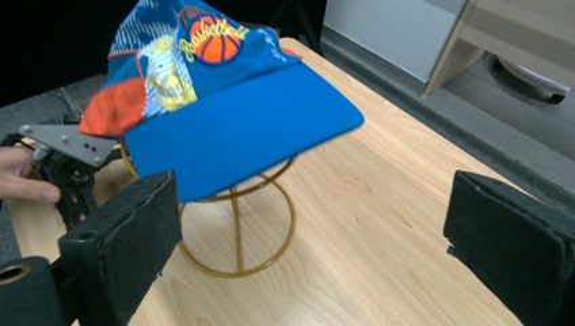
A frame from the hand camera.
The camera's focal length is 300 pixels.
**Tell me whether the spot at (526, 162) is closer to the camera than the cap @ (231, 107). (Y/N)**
N

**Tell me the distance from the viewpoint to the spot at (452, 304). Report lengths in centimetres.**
33.7 centimetres

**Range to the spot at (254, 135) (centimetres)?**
15.6 centimetres

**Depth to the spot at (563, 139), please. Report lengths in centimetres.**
140.2 centimetres

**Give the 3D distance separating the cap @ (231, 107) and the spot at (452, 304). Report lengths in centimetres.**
33.9 centimetres

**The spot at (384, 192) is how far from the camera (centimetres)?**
43.2 centimetres

